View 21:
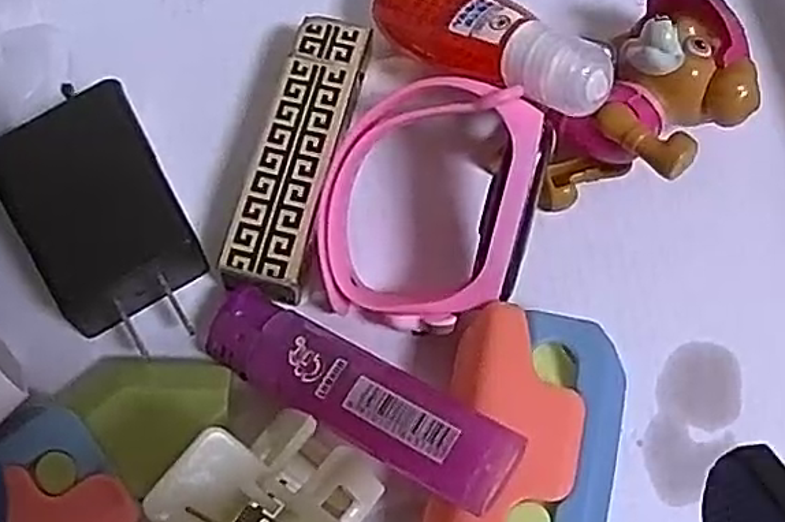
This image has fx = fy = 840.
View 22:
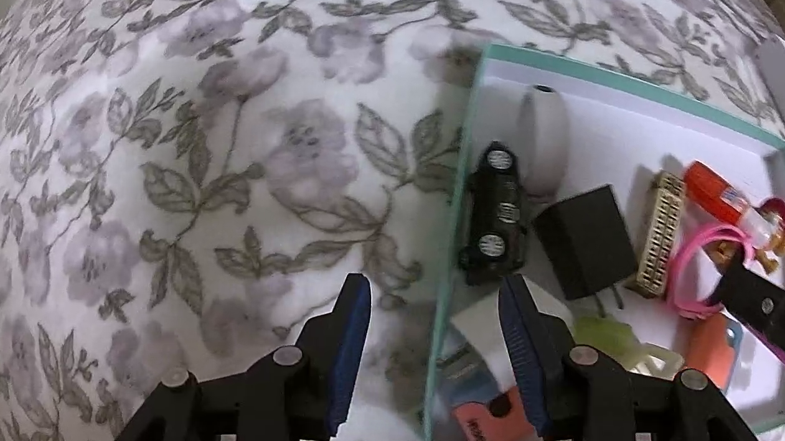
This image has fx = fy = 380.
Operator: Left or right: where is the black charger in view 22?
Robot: right
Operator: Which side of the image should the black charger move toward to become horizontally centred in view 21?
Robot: right
